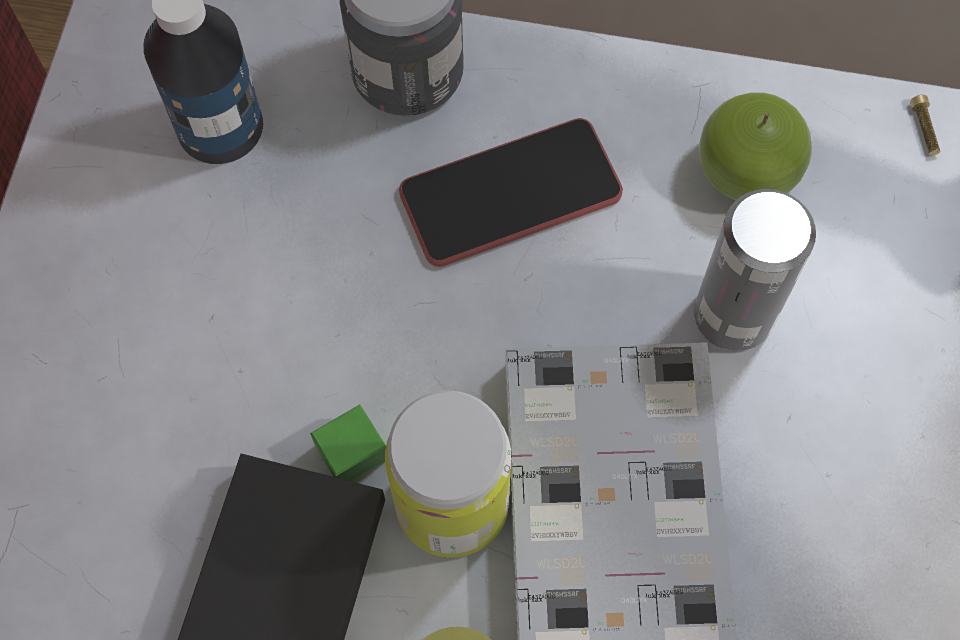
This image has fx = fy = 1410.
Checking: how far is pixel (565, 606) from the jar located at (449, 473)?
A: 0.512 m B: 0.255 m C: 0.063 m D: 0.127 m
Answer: D
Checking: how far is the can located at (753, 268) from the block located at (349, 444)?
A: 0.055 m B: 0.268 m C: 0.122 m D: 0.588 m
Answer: B
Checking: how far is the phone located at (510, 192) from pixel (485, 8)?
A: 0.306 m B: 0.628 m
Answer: B
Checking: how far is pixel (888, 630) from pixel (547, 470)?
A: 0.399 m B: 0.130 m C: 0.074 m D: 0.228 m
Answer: D
